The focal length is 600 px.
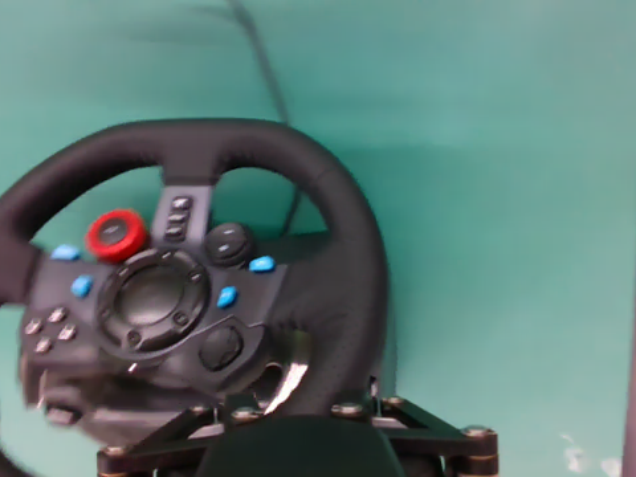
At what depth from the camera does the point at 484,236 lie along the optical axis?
484 millimetres

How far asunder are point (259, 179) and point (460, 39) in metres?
0.190

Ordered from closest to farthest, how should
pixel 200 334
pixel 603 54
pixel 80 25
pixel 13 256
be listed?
1. pixel 200 334
2. pixel 13 256
3. pixel 603 54
4. pixel 80 25

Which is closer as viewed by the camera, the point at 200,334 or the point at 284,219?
the point at 200,334

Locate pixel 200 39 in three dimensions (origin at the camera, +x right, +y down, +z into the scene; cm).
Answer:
(-9.4, -15.9, 47.9)

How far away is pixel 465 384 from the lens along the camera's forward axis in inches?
20.14

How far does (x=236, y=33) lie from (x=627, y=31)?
0.291 meters

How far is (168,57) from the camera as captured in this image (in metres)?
0.484

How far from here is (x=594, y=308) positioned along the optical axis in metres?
0.483

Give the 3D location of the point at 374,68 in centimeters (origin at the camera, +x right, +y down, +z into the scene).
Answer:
(4.4, -13.2, 46.9)

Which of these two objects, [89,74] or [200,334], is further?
[89,74]

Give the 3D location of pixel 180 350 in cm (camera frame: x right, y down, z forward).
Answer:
(-6.6, 5.4, 28.4)

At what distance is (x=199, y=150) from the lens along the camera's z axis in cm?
34.1

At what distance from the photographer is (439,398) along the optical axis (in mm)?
517

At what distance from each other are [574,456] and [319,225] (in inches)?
11.48

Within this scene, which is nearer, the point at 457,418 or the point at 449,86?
the point at 449,86

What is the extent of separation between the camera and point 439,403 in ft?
1.699

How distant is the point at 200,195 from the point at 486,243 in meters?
0.252

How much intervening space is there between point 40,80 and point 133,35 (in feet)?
0.294

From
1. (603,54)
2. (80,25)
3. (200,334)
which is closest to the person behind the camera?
(200,334)

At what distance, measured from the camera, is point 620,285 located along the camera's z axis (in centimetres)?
47.6

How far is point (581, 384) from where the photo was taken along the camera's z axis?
0.498 meters

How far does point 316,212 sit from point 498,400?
0.223 m
